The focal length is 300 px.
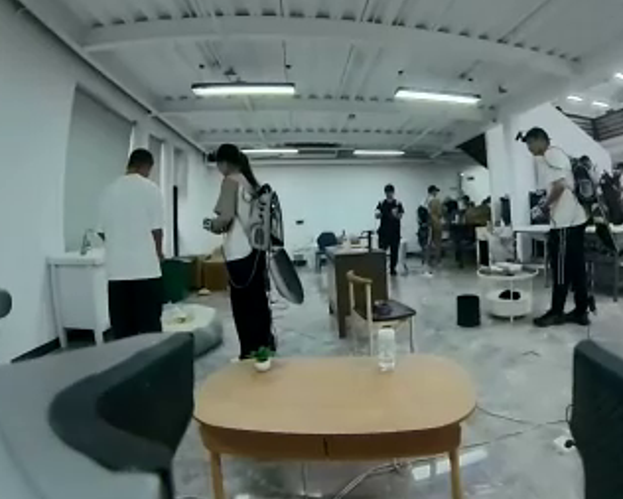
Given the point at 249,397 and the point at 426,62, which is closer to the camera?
the point at 249,397

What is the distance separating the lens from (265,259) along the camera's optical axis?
7.170 feet

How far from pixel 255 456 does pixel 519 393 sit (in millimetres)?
1442

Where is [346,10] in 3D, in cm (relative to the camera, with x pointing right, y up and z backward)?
(21.8, 208.7, -209.4)

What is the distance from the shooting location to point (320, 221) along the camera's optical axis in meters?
5.183

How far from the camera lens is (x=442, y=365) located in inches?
43.22

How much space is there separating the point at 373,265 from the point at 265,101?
3023 millimetres

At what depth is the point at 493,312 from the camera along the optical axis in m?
2.574

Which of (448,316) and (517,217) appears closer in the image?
(448,316)

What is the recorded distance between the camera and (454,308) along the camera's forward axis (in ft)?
10.091

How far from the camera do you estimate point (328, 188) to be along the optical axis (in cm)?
518.0

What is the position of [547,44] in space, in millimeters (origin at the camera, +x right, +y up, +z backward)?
(2512, 2201, -2076)

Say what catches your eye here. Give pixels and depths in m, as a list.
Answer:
- coffee table [332, 409]: 0.940 m

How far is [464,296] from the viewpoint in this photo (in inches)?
101.68

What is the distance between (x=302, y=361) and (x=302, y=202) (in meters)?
4.091

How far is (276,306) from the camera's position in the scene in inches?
153.72

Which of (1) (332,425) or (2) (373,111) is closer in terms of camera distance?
(1) (332,425)

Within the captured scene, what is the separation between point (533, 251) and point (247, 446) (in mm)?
4869
